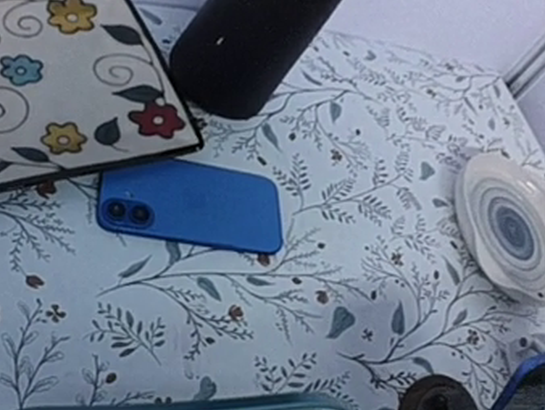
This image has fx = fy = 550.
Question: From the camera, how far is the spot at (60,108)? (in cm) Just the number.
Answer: 40.6

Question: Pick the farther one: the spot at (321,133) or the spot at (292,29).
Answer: spot at (321,133)

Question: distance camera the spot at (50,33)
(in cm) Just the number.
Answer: 44.4

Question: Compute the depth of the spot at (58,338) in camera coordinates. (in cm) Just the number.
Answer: 32.5

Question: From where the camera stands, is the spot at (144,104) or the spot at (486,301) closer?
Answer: spot at (144,104)

